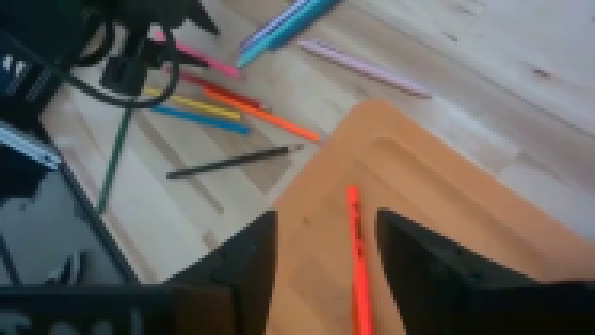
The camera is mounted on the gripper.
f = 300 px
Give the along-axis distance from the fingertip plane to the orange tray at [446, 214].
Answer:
12cm
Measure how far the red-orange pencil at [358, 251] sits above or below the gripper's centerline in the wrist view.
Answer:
down: 11cm
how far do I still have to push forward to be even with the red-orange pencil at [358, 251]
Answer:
13cm
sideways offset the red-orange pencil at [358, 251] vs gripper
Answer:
right: 4cm
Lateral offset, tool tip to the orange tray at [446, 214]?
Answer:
right: 11cm
